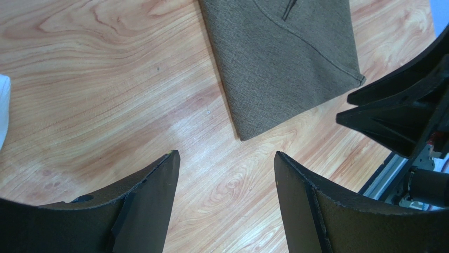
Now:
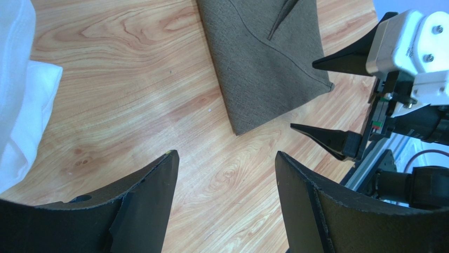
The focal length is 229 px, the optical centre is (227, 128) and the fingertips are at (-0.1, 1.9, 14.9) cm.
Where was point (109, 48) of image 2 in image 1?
[77, 44]
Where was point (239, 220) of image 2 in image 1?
[244, 234]
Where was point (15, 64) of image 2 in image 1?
out of view
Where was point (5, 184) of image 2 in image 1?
out of view
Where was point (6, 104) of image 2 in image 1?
out of view
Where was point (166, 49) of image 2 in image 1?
[152, 40]
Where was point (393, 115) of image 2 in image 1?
out of view
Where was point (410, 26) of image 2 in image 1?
out of view
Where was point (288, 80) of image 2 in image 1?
[309, 74]
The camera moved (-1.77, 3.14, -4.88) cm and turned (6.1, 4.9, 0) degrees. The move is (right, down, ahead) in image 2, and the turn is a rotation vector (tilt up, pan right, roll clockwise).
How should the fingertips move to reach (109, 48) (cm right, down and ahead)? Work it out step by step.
Same point in image 1: (77, 44)
Lens distortion: small
With the camera's turn undone = (77, 44) rotated by (-6.1, -4.9, 0) degrees = (53, 66)
Shift in x = 53 - 109 = -56 px
Pixels from centre = 53 - 227 = -174 px
Depth = (focal length × move right - pixels from centre × move ahead) / shift = (229 × (-1.77) - (-174) × (-4.88)) / (-56) = (-405.33 - 849.12) / (-56) = -1254.45 / (-56) = 22.4 cm
Right of the camera ≈ -11.8 cm
Down from the camera ≈ -7.9 cm
Offset = (right, down, depth) - fingertips = (-11.8, -7.9, 22.4) - (-0.1, 1.9, 14.9) = (-11.7, -9.8, 7.5) cm
Between the fingers? no
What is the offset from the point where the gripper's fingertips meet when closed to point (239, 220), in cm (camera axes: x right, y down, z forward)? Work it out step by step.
Same point in image 1: (244, 234)
Lens distortion: small
With the camera's turn undone = (244, 234) rotated by (-6.1, -4.9, 0) degrees = (225, 265)
Shift in y = 265 - 220 = 45 px
Pixels from centre = 265 - 128 = 137 px
Depth = (focal length × move down - pixels from centre × move ahead) / shift = (229 × 3.14 - 137 × (-4.88)) / 45 = (719.06 - (-668.56)) / 45 = 1387.62 / 45 = 30.8 cm
Right of the camera = (x - centre x) × depth / focal length = (239 - 227) × 30.8 / 229 = 1.6 cm
Down from the camera = (y - centre y) × depth / focal length = (220 - 128) × 30.8 / 229 = 12.4 cm
Offset = (right, down, depth) - fingertips = (1.6, 12.4, 30.8) - (-0.1, 1.9, 14.9) = (1.7, 10.5, 15.9) cm
Between the fingers? no
